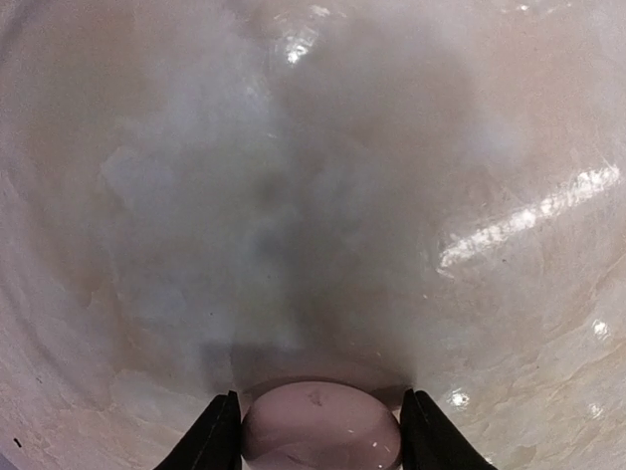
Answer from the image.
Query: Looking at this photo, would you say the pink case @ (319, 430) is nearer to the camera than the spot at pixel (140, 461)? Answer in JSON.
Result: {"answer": true}
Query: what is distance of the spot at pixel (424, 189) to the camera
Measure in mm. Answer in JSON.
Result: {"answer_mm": 73}
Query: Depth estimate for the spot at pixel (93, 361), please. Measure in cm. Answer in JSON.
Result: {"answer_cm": 10.4}
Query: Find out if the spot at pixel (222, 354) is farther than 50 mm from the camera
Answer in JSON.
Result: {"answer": true}
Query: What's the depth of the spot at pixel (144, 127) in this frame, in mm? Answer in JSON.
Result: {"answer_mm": 72}
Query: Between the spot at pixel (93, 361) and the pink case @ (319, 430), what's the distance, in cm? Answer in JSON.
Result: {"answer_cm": 8.5}
